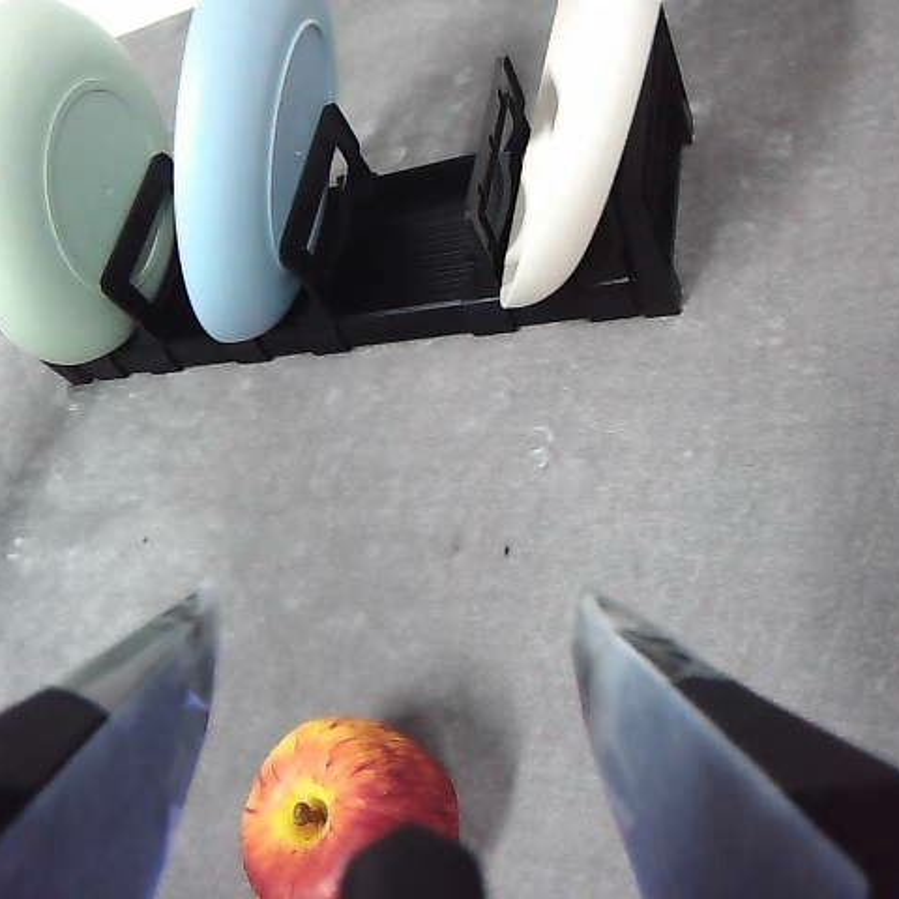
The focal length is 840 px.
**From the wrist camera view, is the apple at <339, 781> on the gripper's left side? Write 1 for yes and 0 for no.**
1

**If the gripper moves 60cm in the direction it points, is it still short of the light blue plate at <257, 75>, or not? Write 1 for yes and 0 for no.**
0

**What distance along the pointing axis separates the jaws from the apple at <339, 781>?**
10.6cm more.

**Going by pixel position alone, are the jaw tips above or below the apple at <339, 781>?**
The jaw tips appear above the apple at <339, 781> in the photo.

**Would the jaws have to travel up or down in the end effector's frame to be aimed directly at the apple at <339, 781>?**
It's down in the gripper's frame.

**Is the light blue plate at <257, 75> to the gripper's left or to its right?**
From what I can see, left.

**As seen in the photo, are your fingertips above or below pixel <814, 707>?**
The fingertips appear above pixel <814, 707> in the photo.

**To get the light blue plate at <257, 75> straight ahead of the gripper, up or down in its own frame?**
Go up.

